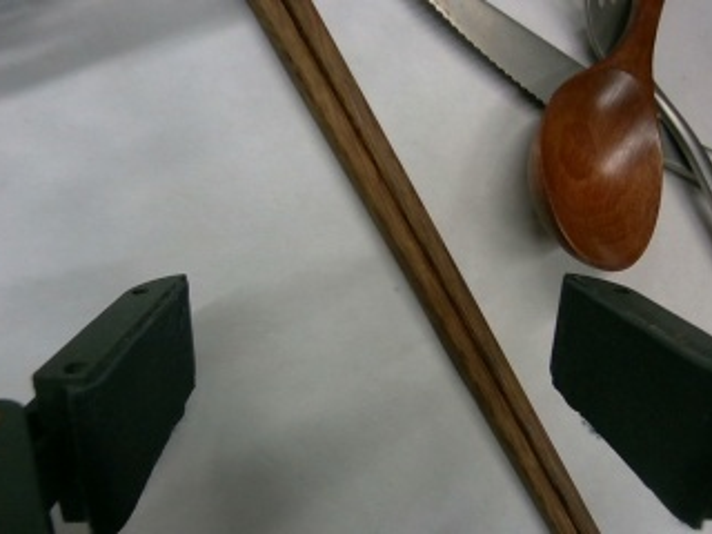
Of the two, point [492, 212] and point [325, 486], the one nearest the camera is point [325, 486].
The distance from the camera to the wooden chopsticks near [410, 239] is 12.9 cm.
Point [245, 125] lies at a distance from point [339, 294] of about 5.0 cm.
